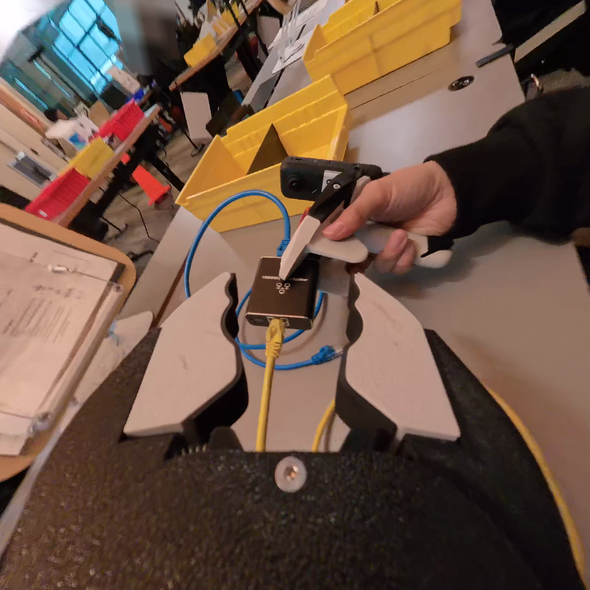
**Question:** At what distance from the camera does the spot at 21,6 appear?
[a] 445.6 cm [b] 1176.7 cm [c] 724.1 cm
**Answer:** a

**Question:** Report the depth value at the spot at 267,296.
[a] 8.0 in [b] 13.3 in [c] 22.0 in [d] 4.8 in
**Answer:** a

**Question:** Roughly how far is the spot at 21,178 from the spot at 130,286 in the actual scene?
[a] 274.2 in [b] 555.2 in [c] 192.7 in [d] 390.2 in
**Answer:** a

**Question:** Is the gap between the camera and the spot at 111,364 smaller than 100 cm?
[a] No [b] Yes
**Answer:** b

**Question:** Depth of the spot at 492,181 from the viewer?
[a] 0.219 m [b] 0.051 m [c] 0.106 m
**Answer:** a

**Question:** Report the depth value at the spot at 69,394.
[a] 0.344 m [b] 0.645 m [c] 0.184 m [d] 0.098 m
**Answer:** a

